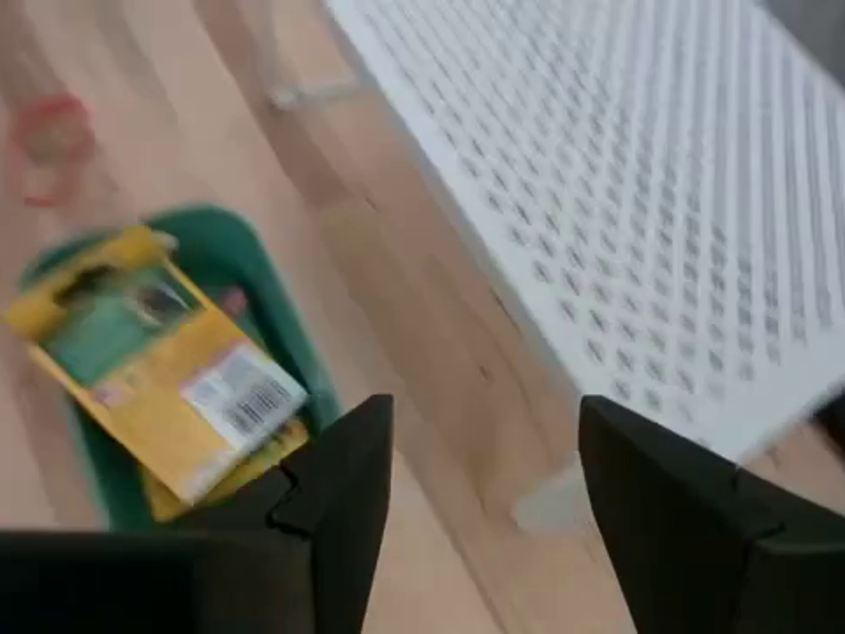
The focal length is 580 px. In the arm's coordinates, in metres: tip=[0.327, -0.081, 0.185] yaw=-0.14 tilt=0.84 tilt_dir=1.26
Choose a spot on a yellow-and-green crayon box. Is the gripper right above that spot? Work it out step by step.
Yellow-and-green crayon box: at (159, 381)
Where the gripper would land: (377, 533)
Error right in the picture ≈ -0.104 m
Error up in the picture ≈ 0.055 m
Picture right, in the arm's axes = (cos(yaw), sin(yaw)) = (cos(-0.14), sin(-0.14)) = (0.990, -0.140)
Picture up, in the arm's axes = (-sin(yaw), cos(yaw)) = (0.140, 0.990)
Move = error right × picture right + error up × picture up = -0.104 × (0.990, -0.140) + 0.055 × (0.140, 0.990) = (-0.095, 0.069) m
Target = tip + move = (0.327, -0.081) + (-0.095, 0.069) = (0.232, -0.012) m
Distance to move = √((-0.095)² + 0.069²) = 0.117 m
Lined up (within 0.02 m)? 0.117 ≥ 0.02, so no
